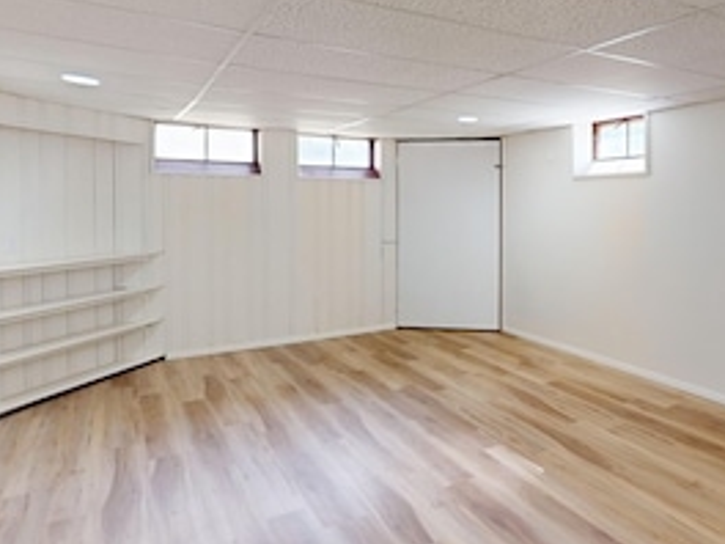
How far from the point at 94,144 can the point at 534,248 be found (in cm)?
384

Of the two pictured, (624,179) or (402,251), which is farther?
(402,251)

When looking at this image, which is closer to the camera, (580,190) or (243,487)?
(243,487)

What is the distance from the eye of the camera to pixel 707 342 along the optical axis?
11.5ft

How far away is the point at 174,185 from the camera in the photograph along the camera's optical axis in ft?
19.1

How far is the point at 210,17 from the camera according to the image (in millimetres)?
2379

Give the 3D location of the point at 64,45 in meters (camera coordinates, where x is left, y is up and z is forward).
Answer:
(1.26, 1.07, 3.02)

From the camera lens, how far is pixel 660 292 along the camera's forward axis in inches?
154

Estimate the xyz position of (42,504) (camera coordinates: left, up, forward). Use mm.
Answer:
(1334, -1041, 3320)

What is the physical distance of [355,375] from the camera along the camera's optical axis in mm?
4979

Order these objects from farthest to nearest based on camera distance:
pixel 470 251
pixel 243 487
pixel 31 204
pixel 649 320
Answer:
pixel 470 251, pixel 31 204, pixel 649 320, pixel 243 487

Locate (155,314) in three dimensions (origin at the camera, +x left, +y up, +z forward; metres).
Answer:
(1.63, -0.33, 5.85)

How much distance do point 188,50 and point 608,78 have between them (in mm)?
2167

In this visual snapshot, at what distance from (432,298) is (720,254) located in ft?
11.4

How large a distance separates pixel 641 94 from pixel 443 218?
3112mm

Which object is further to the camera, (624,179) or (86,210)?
(86,210)

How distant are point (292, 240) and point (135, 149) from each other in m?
1.54

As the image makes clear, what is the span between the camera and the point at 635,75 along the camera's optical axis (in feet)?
8.97

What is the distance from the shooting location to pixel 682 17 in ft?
5.93

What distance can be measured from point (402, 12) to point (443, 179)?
4.09 metres

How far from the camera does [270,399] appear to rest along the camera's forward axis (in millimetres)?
4569

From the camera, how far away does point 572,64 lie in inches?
103

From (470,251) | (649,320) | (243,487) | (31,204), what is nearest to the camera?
(243,487)
